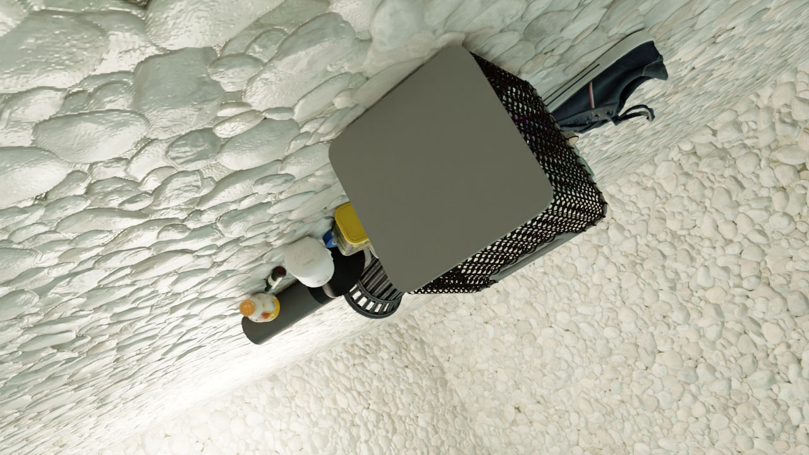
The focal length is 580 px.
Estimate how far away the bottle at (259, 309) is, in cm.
125.2
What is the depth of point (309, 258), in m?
1.071
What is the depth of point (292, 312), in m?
1.323
